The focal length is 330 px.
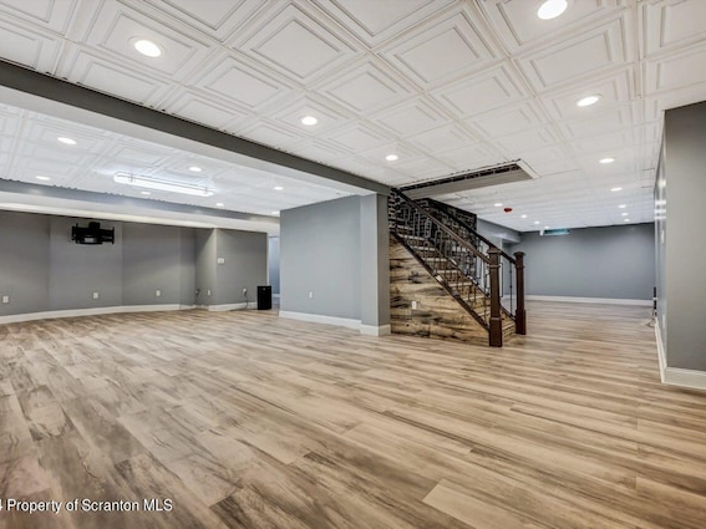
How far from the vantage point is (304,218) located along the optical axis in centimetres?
777

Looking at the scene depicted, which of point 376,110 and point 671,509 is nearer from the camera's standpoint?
point 671,509

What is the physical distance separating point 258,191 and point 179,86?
361 centimetres

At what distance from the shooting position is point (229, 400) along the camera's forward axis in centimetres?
296

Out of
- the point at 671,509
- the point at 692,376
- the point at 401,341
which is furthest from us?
the point at 401,341

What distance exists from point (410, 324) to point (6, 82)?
548 cm

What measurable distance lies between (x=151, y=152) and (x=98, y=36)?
2.29 m

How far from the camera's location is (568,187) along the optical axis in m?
6.17

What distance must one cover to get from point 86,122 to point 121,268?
25.9 feet

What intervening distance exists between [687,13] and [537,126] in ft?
5.12

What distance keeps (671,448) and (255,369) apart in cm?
365

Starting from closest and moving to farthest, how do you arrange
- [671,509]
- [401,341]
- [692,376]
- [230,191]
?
[671,509] → [692,376] → [401,341] → [230,191]

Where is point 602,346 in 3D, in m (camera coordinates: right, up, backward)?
(3.76, -1.24, -4.98)

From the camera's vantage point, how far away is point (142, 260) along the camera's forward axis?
9.84 meters

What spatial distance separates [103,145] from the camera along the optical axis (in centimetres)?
400

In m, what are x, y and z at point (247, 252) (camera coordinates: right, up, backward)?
(-3.42, 0.41, -10.76)

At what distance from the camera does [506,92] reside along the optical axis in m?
2.88

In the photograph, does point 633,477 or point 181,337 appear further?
point 181,337

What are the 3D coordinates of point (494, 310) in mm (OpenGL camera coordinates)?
(2195, -710, -5104)

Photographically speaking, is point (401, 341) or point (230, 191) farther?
point (230, 191)

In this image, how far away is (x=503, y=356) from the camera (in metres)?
4.39

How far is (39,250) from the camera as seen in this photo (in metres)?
8.09

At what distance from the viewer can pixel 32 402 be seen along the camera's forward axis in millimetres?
2924
